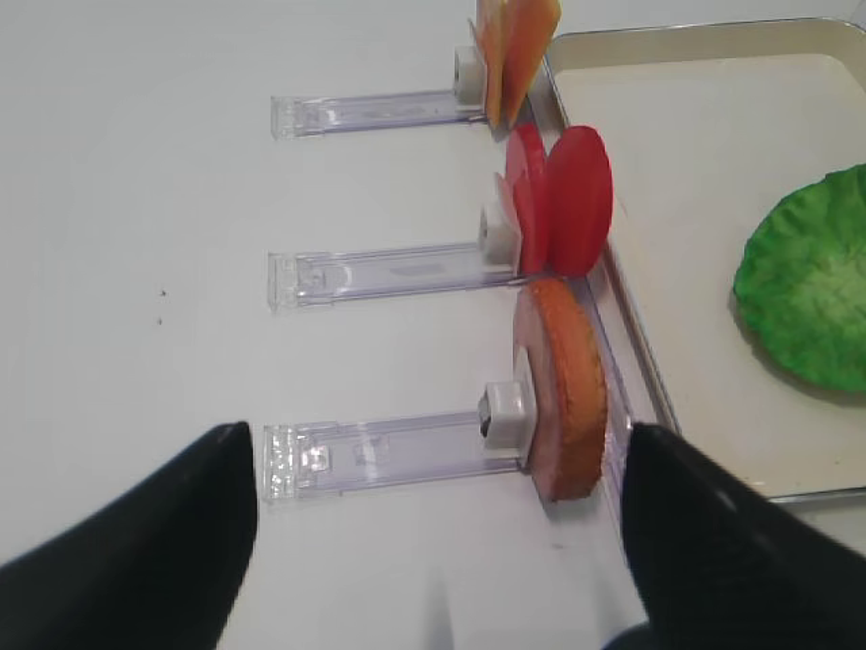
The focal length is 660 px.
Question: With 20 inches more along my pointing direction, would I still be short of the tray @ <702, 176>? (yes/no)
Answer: No

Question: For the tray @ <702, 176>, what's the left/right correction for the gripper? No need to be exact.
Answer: 7 inches right

